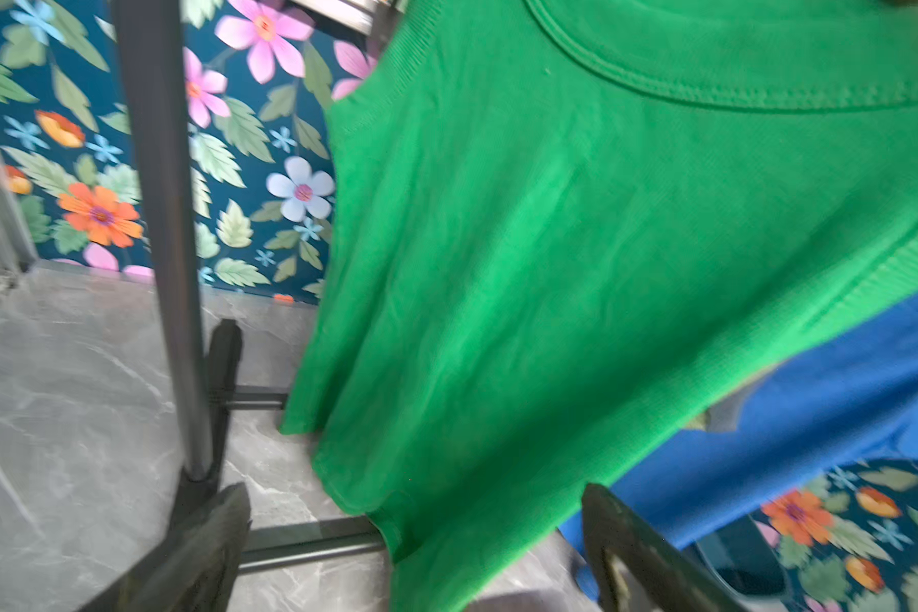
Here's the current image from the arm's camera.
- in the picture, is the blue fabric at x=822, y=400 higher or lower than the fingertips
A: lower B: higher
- B
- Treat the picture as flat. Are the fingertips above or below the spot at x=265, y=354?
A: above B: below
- B
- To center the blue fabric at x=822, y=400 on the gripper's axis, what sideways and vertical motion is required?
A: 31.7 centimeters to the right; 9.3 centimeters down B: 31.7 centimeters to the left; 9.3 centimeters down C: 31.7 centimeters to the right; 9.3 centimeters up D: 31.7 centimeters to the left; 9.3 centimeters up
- A
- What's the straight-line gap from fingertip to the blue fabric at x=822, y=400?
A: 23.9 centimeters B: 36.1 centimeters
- B
